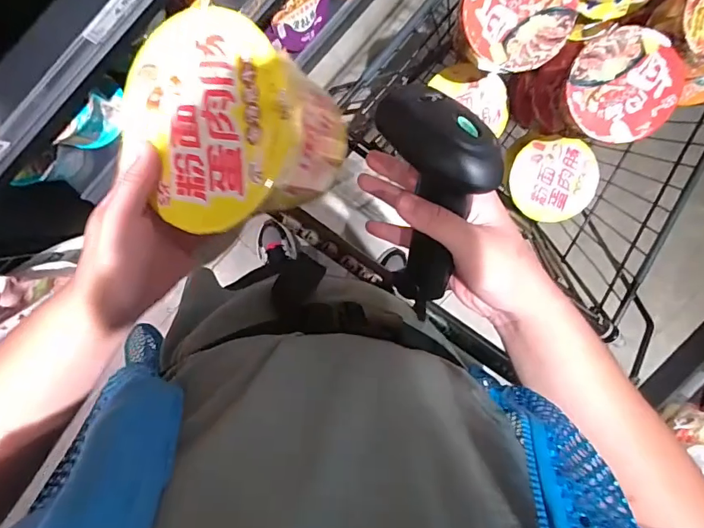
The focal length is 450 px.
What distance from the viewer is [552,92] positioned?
0.639 meters

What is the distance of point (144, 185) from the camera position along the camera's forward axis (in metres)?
0.328

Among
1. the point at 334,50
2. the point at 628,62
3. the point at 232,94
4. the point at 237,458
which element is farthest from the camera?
the point at 334,50

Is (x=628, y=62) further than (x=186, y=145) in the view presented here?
Yes

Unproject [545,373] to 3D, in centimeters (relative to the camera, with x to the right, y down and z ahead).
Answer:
(14.1, 7.9, 32.2)

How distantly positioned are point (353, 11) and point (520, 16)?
796mm

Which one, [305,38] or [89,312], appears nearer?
[89,312]

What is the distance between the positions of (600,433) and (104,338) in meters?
0.362

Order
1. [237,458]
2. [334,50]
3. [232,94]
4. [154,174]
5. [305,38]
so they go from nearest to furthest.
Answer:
[237,458] → [232,94] → [154,174] → [305,38] → [334,50]

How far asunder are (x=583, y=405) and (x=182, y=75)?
1.191 ft

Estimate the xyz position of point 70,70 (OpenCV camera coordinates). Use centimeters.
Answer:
(-38.2, -26.3, 61.8)

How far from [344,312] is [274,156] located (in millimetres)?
132

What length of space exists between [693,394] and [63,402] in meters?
1.542

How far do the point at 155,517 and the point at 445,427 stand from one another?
0.521 feet

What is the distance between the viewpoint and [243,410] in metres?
0.251

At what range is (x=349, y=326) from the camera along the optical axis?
0.336m

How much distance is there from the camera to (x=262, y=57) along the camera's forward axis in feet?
0.921

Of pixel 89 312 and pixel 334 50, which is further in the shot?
pixel 334 50

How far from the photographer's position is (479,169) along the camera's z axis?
279 millimetres

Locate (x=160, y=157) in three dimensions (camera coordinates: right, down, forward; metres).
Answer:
(-0.139, -0.078, 0.330)

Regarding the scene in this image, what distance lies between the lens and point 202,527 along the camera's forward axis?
18.6cm

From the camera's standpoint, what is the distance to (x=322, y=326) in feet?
1.096

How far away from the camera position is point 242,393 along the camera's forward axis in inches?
10.36
